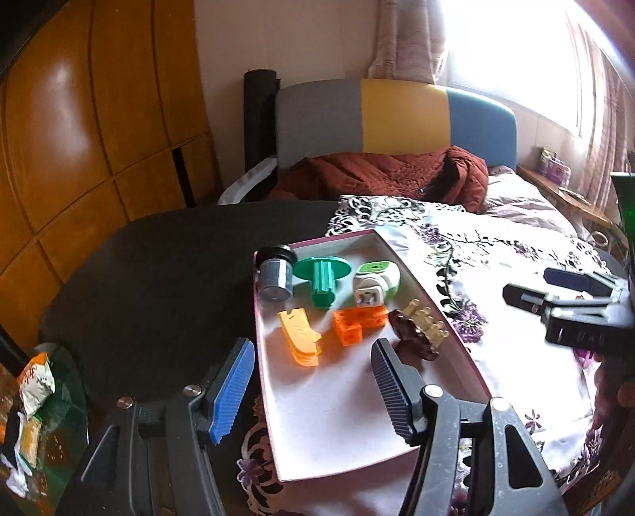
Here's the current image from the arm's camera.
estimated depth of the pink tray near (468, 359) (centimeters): 18.6
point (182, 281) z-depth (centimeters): 36.5
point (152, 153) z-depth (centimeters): 79.4
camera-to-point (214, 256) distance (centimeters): 41.0
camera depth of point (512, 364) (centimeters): 19.3
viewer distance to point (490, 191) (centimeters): 62.2
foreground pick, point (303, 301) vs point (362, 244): point (303, 301)
